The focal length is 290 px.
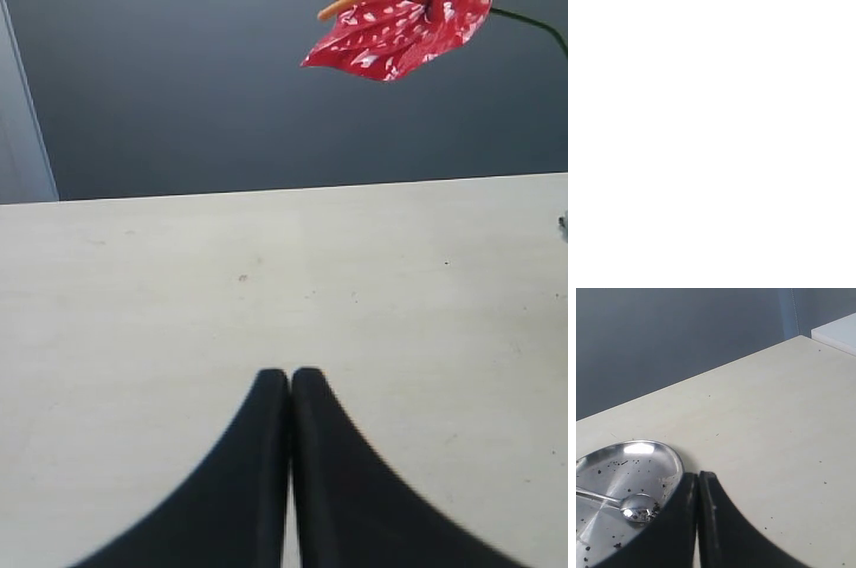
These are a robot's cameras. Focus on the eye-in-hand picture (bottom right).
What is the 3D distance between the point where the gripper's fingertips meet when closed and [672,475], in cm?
30.5

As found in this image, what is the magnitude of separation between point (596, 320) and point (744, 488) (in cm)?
68.1

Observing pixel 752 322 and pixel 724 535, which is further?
pixel 752 322

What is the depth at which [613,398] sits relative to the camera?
91.6 centimetres

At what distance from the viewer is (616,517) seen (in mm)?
385

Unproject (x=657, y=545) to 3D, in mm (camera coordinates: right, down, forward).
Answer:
(-14, 27, 68)

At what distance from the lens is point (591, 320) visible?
790 mm

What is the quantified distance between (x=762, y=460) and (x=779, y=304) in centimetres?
69.8

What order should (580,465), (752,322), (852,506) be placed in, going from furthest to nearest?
(752,322) > (580,465) > (852,506)

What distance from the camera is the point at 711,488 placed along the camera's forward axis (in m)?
0.100

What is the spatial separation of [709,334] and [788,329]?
277 mm

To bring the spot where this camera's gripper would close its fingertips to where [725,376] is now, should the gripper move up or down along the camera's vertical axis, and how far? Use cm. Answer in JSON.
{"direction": "up", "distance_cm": 14.7}

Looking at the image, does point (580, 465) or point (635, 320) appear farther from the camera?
point (635, 320)

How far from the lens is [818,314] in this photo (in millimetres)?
982

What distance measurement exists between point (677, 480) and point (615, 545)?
0.362ft

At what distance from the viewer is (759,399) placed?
0.541 metres

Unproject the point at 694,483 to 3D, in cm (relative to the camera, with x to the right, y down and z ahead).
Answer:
(-0.8, 2.0, 10.3)

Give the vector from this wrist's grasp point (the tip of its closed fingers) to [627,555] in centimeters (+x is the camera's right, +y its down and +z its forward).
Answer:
(-1.2, 0.0, -5.8)

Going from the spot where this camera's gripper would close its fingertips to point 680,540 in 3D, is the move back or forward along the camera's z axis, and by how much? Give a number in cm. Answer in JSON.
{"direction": "back", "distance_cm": 5.1}

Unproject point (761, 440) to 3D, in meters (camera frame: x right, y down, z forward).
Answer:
(0.069, 0.019, 0.443)

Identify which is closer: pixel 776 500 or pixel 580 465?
pixel 776 500

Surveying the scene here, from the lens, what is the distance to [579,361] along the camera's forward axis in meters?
0.834

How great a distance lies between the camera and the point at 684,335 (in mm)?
889

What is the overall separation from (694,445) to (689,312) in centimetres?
54.1

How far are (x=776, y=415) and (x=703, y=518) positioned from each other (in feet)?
1.351

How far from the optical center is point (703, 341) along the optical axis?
0.918m

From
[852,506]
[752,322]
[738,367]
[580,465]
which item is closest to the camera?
[852,506]
